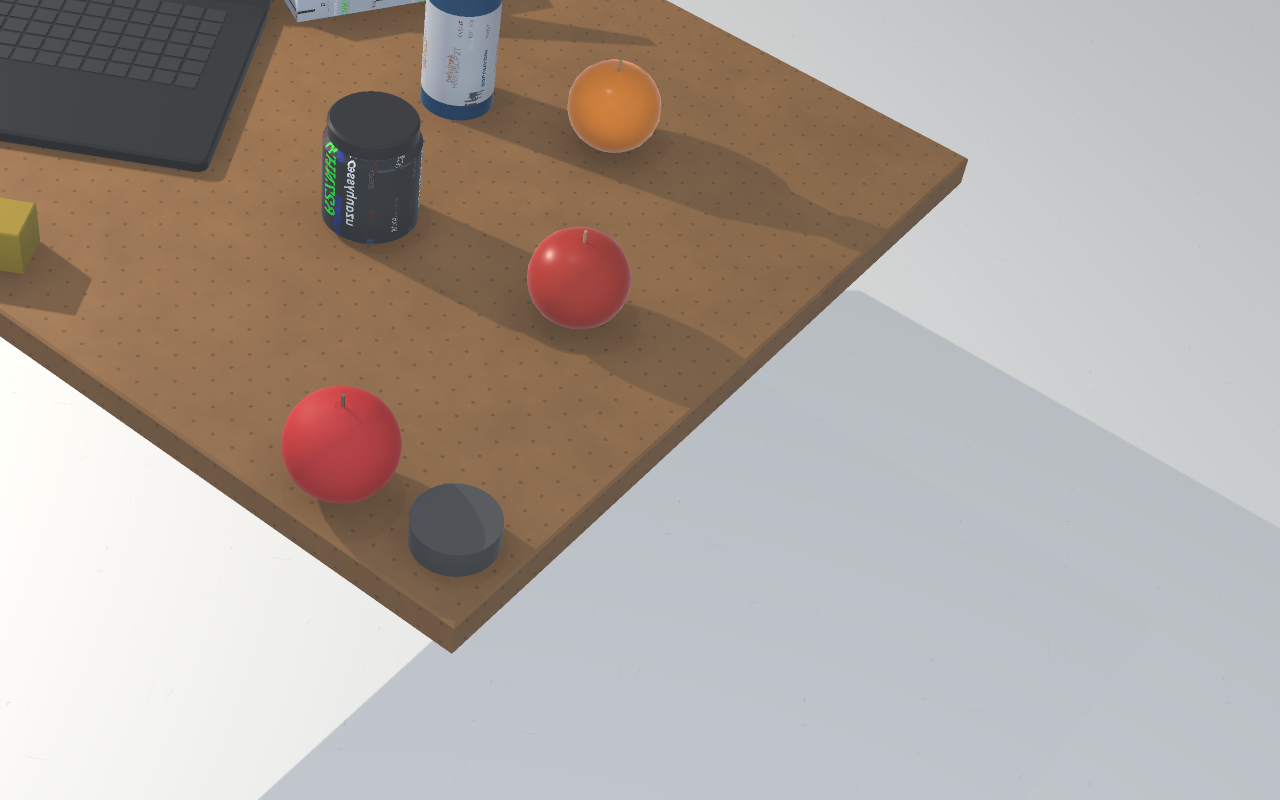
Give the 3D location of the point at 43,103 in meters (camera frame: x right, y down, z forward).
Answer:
(-0.472, -0.235, 1.546)

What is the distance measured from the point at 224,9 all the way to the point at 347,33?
0.345ft

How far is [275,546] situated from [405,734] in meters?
0.292

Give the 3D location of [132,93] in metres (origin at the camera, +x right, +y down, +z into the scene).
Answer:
(-0.408, -0.246, 1.570)

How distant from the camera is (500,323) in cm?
145.4

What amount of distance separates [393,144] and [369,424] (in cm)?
26.0

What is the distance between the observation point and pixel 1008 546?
234.6 centimetres

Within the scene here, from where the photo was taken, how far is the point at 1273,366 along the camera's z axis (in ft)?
8.666

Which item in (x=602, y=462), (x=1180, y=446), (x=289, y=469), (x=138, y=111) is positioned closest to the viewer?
(x=289, y=469)

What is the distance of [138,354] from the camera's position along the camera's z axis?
54.47 inches

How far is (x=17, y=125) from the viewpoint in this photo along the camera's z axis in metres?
1.523

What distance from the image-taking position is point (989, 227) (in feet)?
9.101

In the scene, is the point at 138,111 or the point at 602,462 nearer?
the point at 602,462

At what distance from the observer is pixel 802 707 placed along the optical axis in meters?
2.138

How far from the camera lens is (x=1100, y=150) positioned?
2.940 meters

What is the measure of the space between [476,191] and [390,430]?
33.4 cm

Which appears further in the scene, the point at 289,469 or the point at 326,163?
the point at 326,163

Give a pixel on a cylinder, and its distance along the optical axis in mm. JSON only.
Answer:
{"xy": [455, 530], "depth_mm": 1278}
